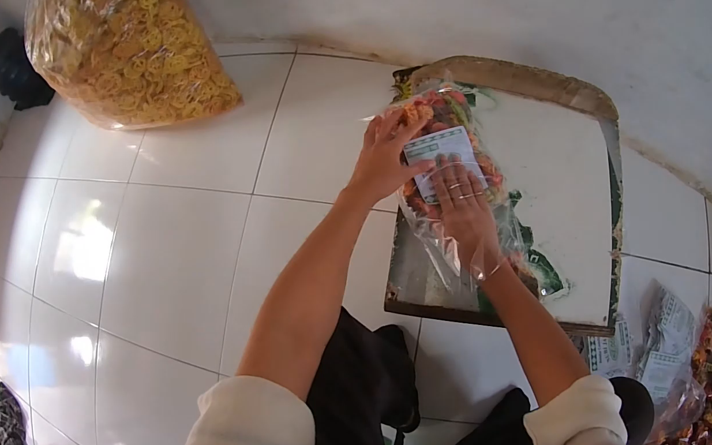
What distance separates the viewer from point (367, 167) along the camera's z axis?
447mm

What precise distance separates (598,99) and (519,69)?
16.0 centimetres

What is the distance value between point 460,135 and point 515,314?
0.265 meters

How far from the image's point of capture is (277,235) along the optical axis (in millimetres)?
737

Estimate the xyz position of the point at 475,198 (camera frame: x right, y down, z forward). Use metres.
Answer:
(0.160, -0.035, 0.460)

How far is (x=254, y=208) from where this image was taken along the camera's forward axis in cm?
75.5

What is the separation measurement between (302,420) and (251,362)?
6.2 centimetres

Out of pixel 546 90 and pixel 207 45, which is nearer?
pixel 546 90

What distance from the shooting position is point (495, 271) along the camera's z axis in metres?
0.395

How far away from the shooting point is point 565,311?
0.476 meters

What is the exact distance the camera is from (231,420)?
181 millimetres

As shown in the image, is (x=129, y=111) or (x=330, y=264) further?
(x=129, y=111)

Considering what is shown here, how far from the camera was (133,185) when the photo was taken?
2.694ft

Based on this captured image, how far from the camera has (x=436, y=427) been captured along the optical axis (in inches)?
23.18

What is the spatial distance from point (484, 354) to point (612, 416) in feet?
1.429

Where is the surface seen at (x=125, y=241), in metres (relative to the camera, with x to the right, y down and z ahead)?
(-0.616, 0.035, 0.799)

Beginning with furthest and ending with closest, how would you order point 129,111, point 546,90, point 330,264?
point 129,111 > point 546,90 > point 330,264

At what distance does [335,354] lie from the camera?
32.2 centimetres

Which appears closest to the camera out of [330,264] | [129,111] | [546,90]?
[330,264]

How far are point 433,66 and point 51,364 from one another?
7.150 ft

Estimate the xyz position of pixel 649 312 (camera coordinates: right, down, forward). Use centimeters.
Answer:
(66.7, 18.6, 57.7)

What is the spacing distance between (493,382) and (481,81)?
0.560 metres
